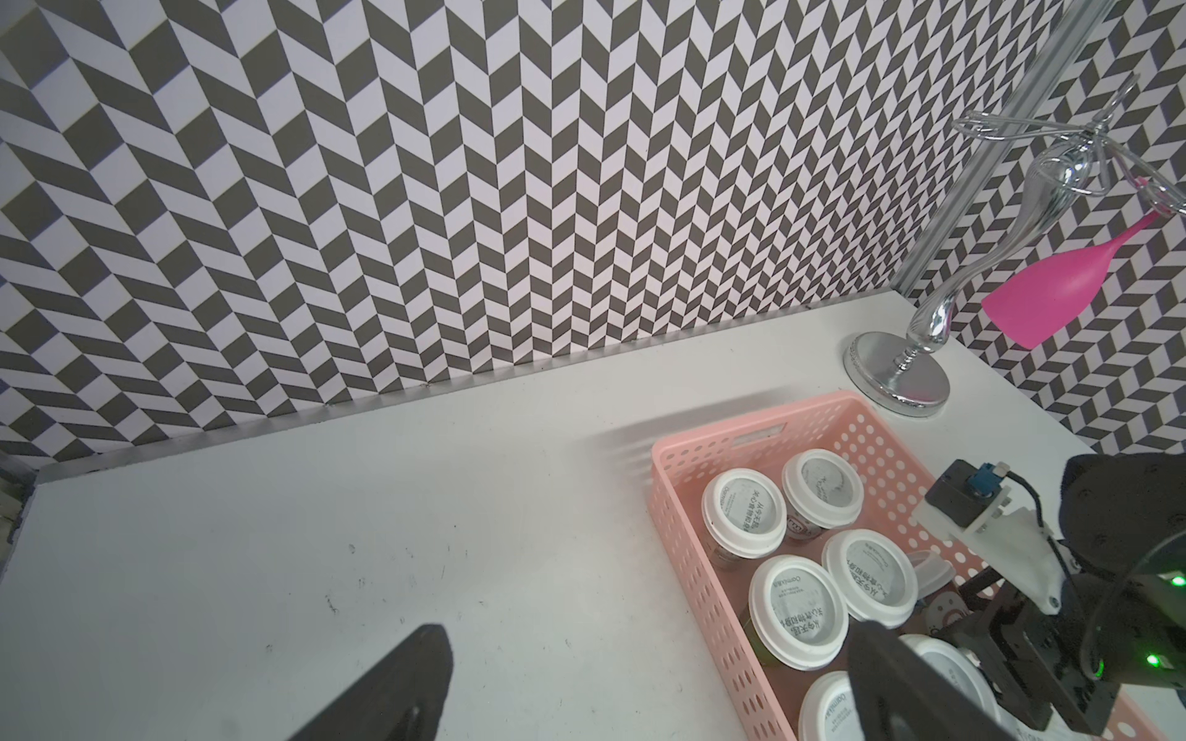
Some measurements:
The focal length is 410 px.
- How long would a straight line from the cup lid near 797,603 to the salmon-pink basket near 755,441 be?
- about 16.2cm
- For a 5cm opening, is the yogurt cup near 821,482 narrow enough? (Y/N)
- N
- Which of the cup lid near 797,603 and the yogurt cup near 821,482 is at the greater distance from the camera?
- the yogurt cup
- How far is the chrome stand near 891,366 located from the yogurt cup near 821,482?
- about 32.3cm
